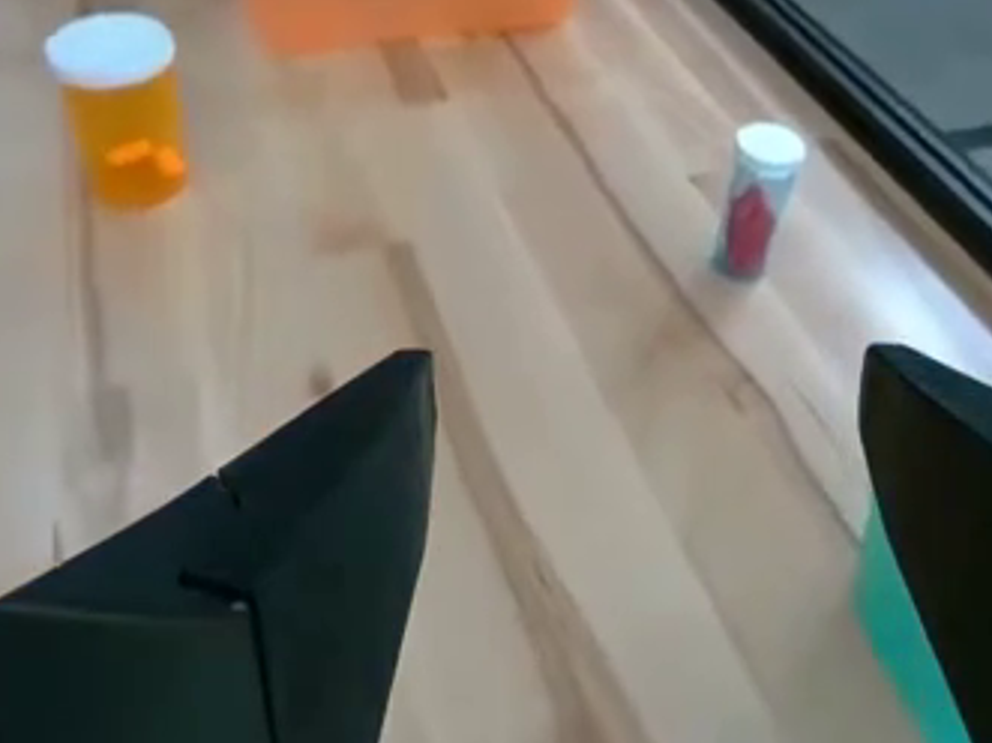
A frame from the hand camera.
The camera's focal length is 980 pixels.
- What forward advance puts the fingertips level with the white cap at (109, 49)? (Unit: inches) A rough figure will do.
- 11in
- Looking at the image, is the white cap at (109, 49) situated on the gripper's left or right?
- Left
